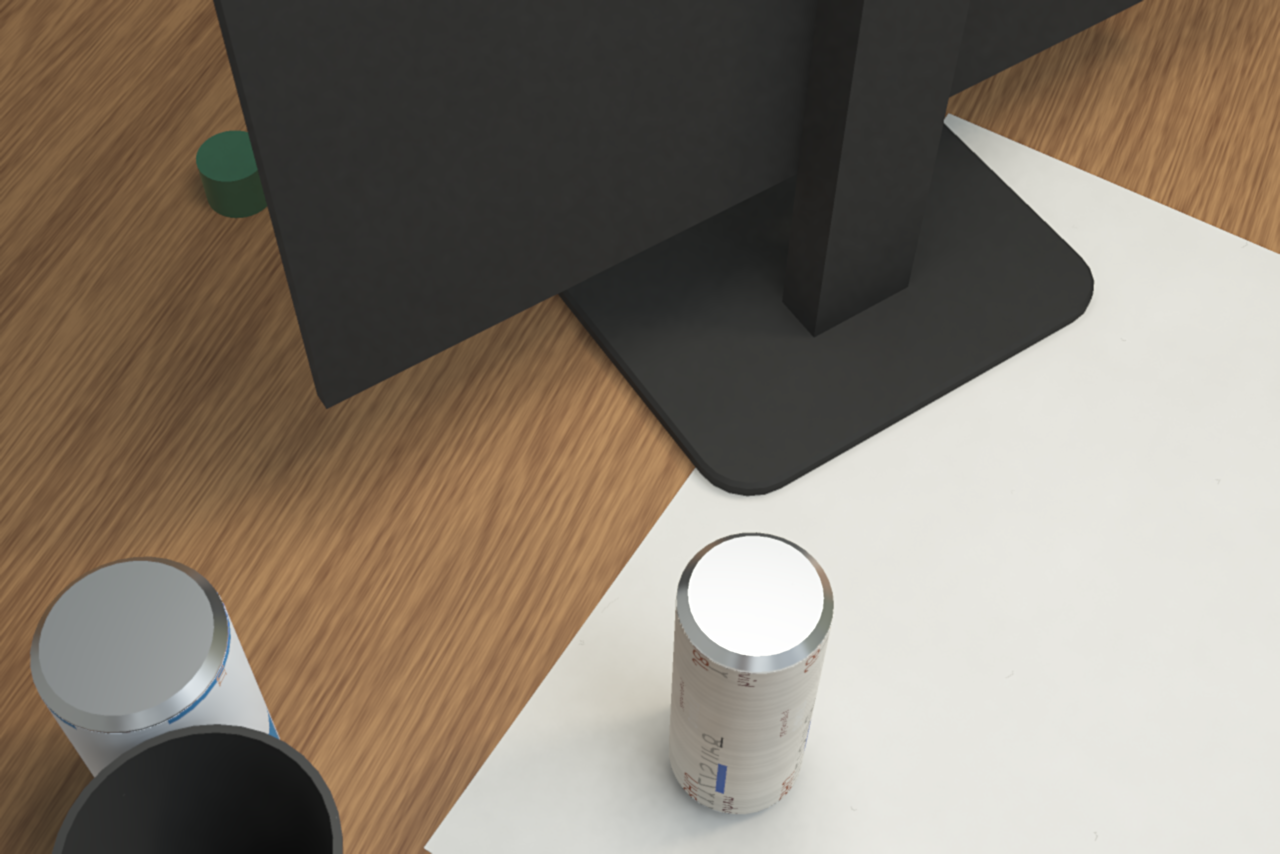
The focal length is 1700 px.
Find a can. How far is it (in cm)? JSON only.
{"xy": [141, 659], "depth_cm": 56.7}
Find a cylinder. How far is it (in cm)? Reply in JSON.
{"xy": [230, 175], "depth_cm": 81.6}
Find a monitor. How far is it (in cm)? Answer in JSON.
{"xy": [633, 145], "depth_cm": 64.5}
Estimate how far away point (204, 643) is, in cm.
57.0
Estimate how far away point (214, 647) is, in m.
0.571
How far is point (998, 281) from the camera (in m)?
0.802
